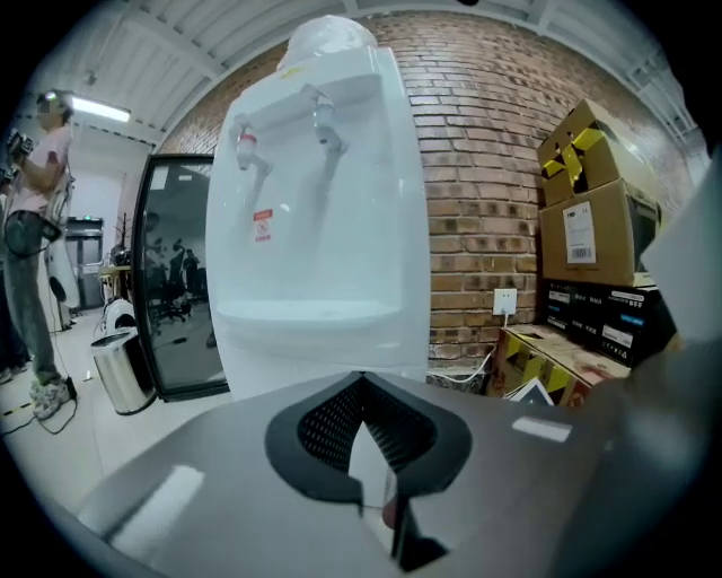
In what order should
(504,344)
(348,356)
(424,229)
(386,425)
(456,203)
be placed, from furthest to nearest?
(456,203)
(504,344)
(348,356)
(424,229)
(386,425)

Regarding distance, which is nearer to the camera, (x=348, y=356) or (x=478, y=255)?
(x=348, y=356)

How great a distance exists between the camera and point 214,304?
0.667ft

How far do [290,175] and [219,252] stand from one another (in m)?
0.149

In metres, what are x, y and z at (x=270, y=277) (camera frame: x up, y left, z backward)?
(0.015, 0.118, -0.210)

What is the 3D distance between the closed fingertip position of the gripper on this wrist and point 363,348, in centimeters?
5.3

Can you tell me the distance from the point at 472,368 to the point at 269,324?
25.71 inches

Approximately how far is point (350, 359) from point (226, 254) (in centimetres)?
22.9

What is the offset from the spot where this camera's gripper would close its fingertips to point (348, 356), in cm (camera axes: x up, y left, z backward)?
(-1.6, 2.0, -5.7)

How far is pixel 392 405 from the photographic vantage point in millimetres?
75

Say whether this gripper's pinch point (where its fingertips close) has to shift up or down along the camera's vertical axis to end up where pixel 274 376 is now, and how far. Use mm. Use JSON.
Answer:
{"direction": "down", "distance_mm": 59}

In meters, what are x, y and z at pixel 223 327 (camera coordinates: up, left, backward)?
(-0.056, 0.193, -0.203)

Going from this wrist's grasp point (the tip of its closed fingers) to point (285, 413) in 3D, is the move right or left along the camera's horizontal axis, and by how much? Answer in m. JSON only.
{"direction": "left", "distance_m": 0.038}

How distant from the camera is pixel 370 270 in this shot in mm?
180

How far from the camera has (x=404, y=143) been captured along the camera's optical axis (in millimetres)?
135

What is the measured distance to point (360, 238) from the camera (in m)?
0.181

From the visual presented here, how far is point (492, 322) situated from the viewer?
0.491 m

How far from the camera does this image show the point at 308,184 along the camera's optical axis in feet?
0.620

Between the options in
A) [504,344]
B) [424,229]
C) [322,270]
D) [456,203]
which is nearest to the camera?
[424,229]

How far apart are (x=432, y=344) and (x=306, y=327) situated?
514 mm

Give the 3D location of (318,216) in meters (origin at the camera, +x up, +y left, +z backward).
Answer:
(0.085, 0.048, -0.190)

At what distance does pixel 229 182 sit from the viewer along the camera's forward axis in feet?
0.649

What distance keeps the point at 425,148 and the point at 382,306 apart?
0.632 m

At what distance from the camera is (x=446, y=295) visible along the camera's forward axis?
0.524 metres

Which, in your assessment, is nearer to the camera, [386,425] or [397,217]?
[386,425]

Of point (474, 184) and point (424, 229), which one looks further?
point (474, 184)

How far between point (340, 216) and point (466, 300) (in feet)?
1.677
